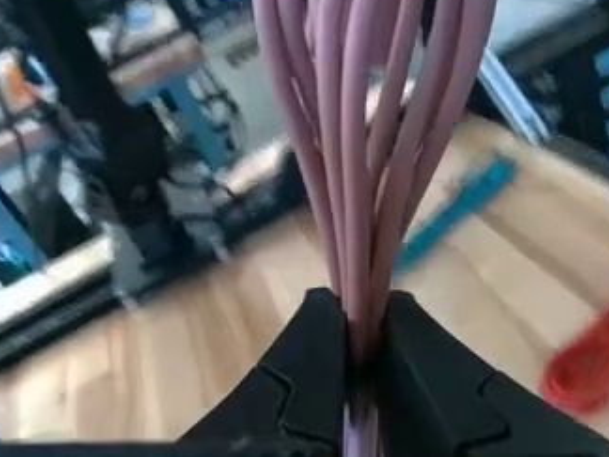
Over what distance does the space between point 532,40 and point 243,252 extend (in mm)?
429

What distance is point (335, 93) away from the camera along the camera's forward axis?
0.09 meters

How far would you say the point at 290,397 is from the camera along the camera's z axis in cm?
6.8

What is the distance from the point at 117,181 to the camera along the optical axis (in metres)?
0.58

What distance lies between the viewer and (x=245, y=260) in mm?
633

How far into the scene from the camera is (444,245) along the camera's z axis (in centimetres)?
51.8

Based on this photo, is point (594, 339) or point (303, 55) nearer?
point (303, 55)

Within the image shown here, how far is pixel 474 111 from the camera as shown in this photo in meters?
0.68

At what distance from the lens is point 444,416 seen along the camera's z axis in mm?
65

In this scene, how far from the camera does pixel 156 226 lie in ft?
2.05

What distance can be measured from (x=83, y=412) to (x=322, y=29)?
52.7 centimetres

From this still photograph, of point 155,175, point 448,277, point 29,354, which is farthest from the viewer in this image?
point 29,354

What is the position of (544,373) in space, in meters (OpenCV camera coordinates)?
(0.141, 0.085, 0.356)

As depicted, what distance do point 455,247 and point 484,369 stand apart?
0.45 metres

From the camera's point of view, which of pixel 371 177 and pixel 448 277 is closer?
pixel 371 177

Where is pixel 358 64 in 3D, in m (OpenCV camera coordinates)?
(0.008, -0.023, 0.086)

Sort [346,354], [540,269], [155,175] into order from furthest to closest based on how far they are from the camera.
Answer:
[155,175], [540,269], [346,354]

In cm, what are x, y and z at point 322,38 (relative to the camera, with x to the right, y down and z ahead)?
(0.3, -2.7, 8.7)

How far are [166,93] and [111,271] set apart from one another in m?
1.17

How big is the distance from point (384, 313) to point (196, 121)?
6.084 feet

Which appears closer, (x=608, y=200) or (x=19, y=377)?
(x=608, y=200)

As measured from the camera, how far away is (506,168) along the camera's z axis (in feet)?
1.82

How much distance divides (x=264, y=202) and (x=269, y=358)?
1.922ft
